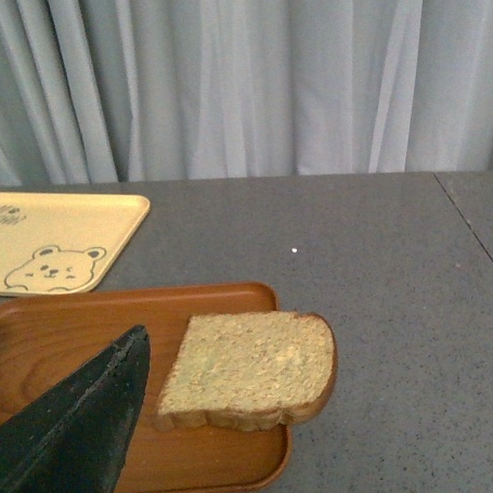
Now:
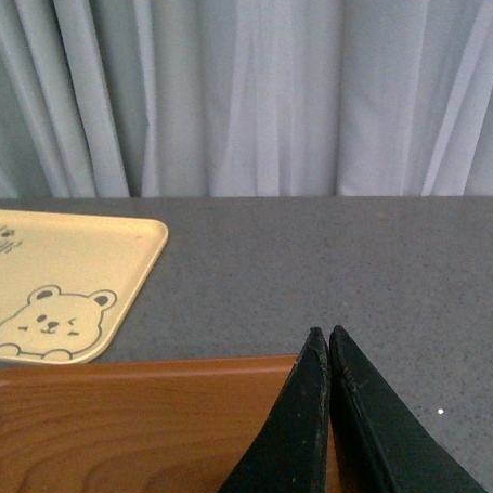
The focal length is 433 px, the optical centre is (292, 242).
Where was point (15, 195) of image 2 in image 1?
[19, 182]
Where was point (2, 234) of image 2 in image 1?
[9, 211]
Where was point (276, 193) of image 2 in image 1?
[244, 174]
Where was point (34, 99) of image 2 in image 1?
[36, 97]
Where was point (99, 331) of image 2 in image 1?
[91, 274]
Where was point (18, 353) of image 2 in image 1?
[26, 291]
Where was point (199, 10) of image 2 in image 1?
[171, 20]
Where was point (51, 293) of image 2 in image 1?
[52, 250]
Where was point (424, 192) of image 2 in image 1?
[370, 169]
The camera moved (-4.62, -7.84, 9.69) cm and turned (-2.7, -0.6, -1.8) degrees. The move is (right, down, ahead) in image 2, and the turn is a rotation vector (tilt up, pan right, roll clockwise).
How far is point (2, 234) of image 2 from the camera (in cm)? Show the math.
In image 1: (9, 211)
Lens distortion: small
Without the rotation = (9, 211) rotated by (2.7, 0.6, 1.8) degrees = (15, 182)
Shift in y = 182 − 234 = -52 px
Pixels from centre = 182 − 242 = -60 px
Depth = (focal length × move down − pixels from centre × move ahead) / shift = (433 × (-7.84) − (-60) × 9.69) / (-52) = (-3394.72 − (-581.4)) / (-52) = -2813.32 / (-52) = 54.1 cm
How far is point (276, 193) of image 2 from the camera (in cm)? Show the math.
In image 1: (244, 174)
Lens distortion: small
Without the rotation = (244, 174) rotated by (2.7, 0.6, 1.8) degrees = (251, 152)
Shift in y = 152 − 193 = -41 px
Pixels from centre = 152 − 242 = -90 px
Depth = (focal length × move down − pixels from centre × move ahead) / shift = (433 × (-7.84) − (-90) × 9.69) / (-41) = (-3394.72 − (-872.1)) / (-41) = -2522.62 / (-41) = 61.5 cm
